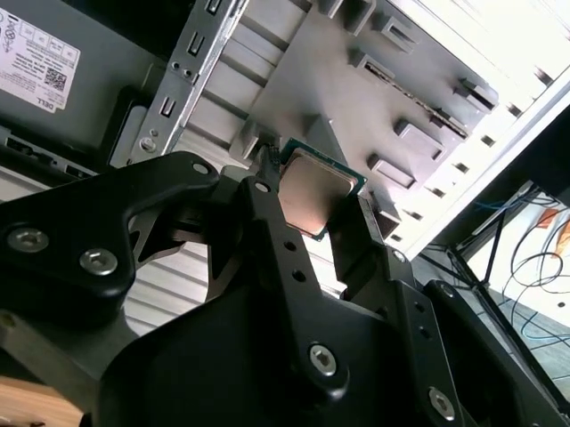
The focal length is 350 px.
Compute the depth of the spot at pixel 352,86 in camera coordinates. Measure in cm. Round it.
about 36 cm
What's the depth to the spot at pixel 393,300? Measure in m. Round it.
about 0.10 m
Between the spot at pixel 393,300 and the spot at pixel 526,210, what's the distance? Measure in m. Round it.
about 1.51 m
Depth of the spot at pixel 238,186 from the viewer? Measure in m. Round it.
about 0.12 m
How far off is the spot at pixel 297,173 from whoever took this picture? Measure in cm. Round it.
about 15 cm
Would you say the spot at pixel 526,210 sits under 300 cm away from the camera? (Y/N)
Y
